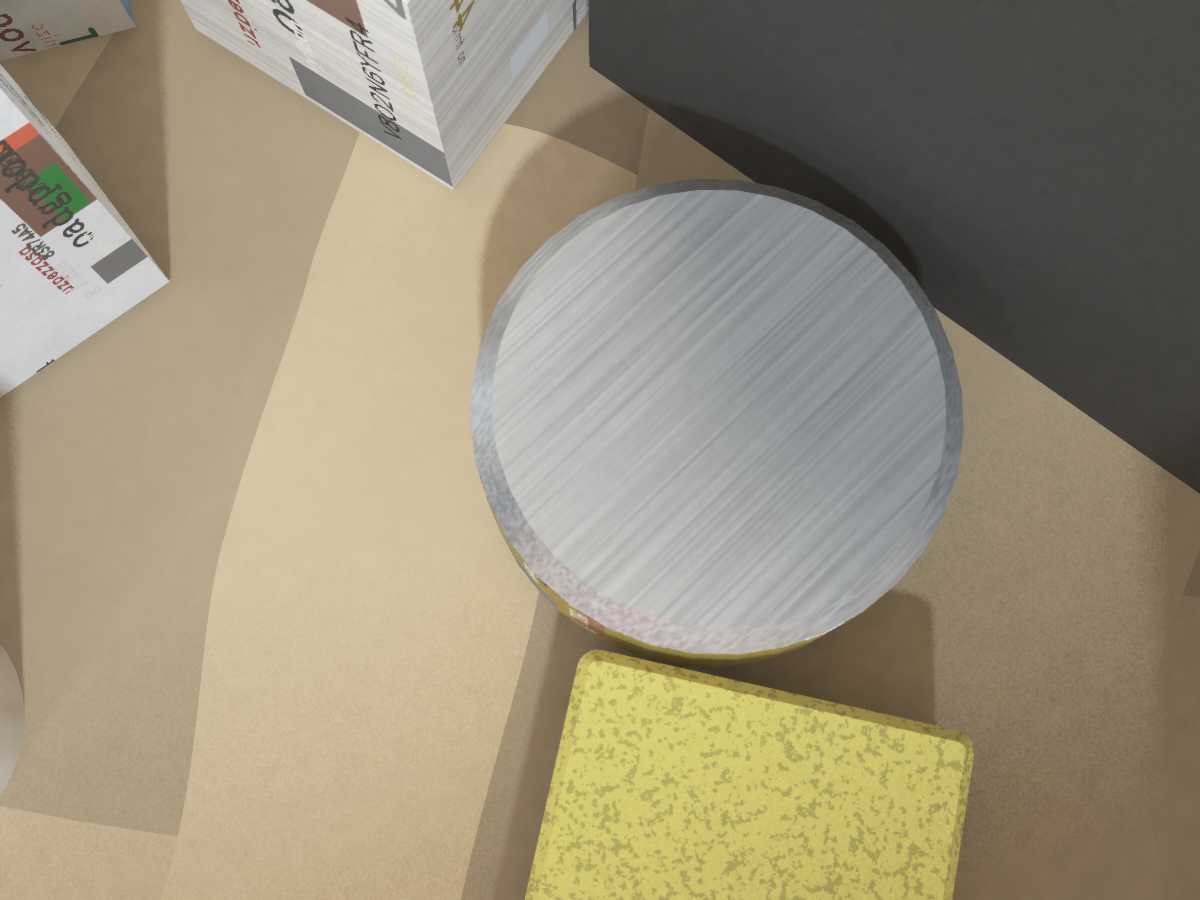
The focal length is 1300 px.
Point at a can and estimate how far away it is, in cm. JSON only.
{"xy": [715, 421], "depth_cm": 21.9}
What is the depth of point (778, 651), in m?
0.222
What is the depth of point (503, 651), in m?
0.244
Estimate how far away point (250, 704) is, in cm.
24.2
